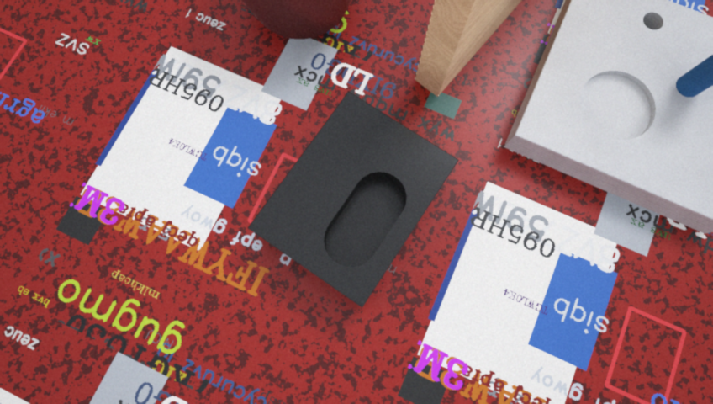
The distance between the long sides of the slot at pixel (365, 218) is 0.032 m.
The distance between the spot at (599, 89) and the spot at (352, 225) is 0.191 m.
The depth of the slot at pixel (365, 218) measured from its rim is 0.016 m.
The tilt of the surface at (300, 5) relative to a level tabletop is 85°.
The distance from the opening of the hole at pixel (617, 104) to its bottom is 0.005 m.
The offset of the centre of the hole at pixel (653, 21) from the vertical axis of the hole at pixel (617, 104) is 0.070 m.
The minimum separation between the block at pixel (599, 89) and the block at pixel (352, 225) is 0.044 m.
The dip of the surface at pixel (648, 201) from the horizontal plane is 90°.
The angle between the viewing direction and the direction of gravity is 13°.
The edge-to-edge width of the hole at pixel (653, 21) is 0.014 m.
